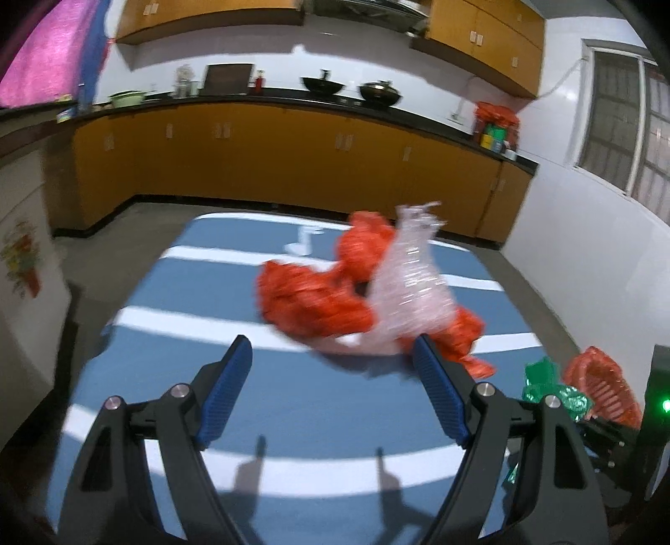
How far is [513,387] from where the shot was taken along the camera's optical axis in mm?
224

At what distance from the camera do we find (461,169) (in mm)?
1540

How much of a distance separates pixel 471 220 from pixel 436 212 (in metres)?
0.331

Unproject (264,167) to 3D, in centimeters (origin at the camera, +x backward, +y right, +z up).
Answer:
(-149.9, -44.7, 68.1)

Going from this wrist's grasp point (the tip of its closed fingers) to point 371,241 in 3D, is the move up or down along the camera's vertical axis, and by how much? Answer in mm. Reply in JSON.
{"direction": "up", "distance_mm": 75}

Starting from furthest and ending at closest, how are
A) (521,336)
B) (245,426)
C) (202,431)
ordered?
1. (521,336)
2. (245,426)
3. (202,431)

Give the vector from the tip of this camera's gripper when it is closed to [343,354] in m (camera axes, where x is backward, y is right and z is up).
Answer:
(-0.109, 0.009, -0.042)

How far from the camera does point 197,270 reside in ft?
0.983

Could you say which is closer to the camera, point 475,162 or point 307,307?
point 307,307

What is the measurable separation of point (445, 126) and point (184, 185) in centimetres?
214.7

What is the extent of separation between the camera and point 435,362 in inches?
3.57

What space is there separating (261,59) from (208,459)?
2.307m

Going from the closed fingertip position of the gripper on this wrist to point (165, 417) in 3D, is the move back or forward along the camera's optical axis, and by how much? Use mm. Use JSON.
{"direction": "back", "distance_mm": 77}

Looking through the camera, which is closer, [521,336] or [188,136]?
[521,336]

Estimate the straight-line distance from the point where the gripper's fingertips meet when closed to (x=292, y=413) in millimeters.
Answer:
95

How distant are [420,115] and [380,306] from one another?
2195 mm

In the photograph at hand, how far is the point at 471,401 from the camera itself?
68 millimetres

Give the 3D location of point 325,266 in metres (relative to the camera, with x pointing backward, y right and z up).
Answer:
(-0.357, -0.013, 0.011)

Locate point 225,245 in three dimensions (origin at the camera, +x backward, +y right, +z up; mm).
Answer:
(-355, -160, 42)

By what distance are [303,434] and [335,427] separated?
0.026 meters

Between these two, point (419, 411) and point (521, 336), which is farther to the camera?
point (521, 336)

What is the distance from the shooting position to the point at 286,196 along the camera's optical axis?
5.350 ft

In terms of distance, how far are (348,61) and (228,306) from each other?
7.001 feet

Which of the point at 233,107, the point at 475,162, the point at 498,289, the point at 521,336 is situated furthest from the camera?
the point at 475,162

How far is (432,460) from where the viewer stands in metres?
0.157

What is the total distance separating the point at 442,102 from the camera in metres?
1.712

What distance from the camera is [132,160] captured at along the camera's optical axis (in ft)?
4.274
